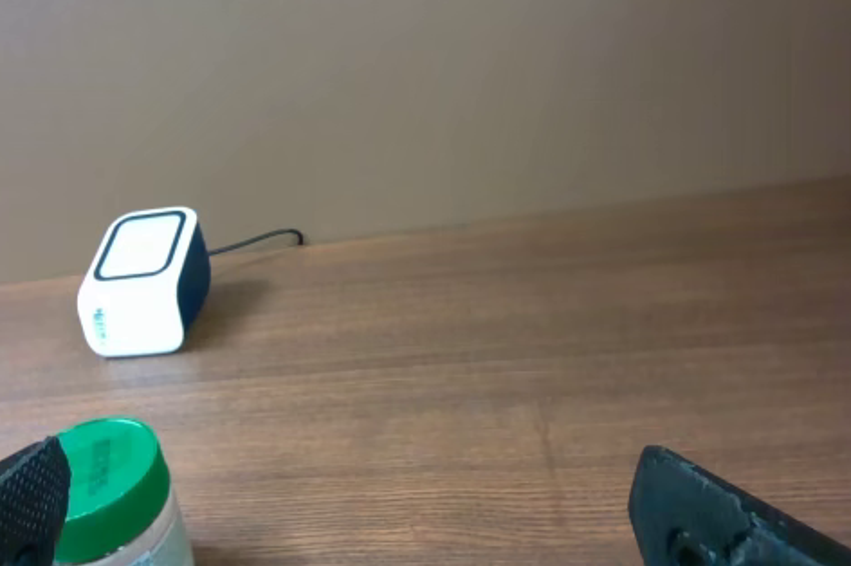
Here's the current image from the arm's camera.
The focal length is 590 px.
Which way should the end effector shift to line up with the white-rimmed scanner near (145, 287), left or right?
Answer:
left
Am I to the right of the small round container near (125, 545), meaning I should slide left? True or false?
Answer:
True
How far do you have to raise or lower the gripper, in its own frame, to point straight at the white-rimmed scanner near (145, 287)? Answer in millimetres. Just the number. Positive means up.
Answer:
-149
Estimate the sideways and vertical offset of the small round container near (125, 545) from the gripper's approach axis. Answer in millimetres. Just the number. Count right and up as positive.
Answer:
-92, -134
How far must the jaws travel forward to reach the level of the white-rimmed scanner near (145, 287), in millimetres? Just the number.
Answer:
350
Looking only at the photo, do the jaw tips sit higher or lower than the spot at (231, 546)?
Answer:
Higher
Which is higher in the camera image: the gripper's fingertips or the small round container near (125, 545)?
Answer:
The gripper's fingertips
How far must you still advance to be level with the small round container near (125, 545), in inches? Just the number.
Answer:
3.7
